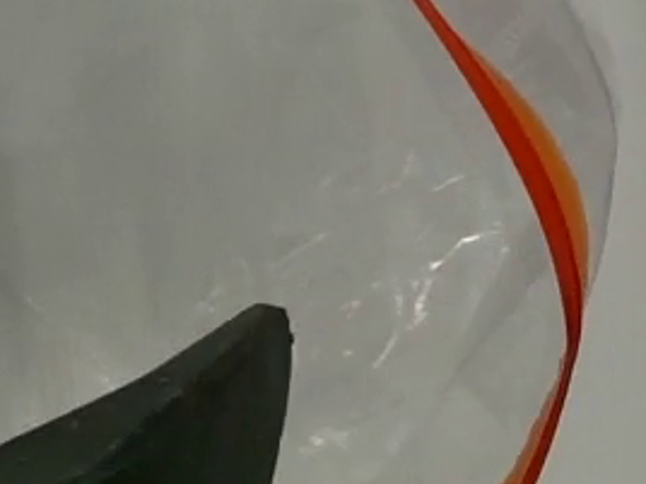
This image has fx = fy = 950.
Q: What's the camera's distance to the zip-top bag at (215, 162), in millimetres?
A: Somewhere near 293 millimetres.
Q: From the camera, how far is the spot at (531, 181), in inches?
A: I'd say 13.9 inches.
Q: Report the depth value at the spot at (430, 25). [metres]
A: The spot at (430, 25) sits about 0.334 metres away.
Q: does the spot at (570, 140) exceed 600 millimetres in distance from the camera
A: No
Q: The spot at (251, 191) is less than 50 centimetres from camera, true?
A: Yes
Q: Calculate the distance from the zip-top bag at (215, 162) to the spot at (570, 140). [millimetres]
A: It comes to 149 millimetres.
